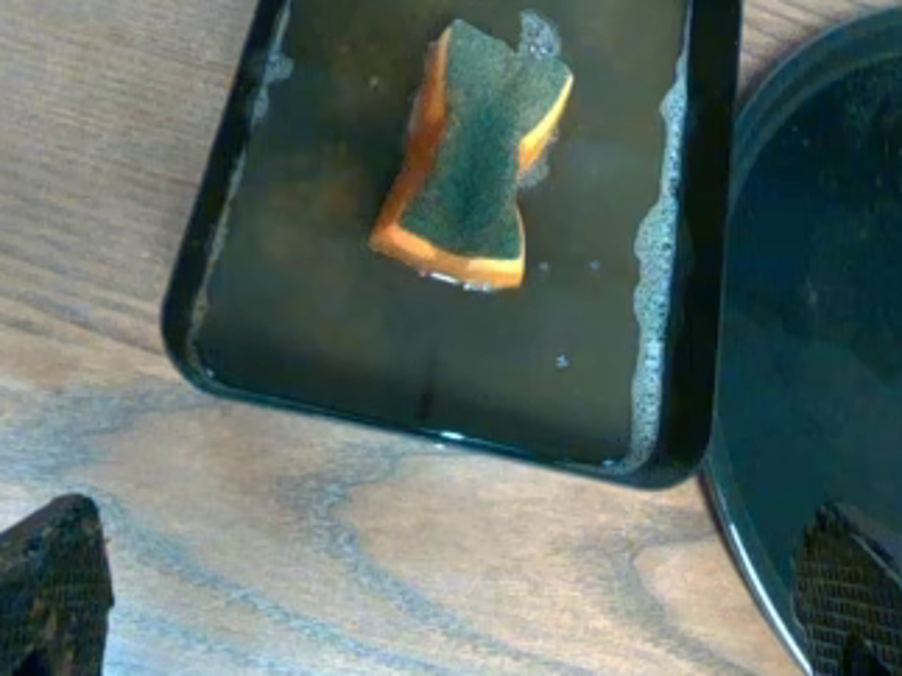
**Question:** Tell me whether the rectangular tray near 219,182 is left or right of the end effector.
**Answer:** Left

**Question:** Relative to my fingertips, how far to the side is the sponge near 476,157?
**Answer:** 0.8 centimeters right

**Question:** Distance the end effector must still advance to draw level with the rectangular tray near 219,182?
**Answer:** 21.8 centimeters

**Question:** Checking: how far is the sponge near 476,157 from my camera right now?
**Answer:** 32.9 centimeters

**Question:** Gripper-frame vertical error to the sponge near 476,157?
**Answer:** 5.0 centimeters down

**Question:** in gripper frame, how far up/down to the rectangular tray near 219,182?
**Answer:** 5.2 centimeters down

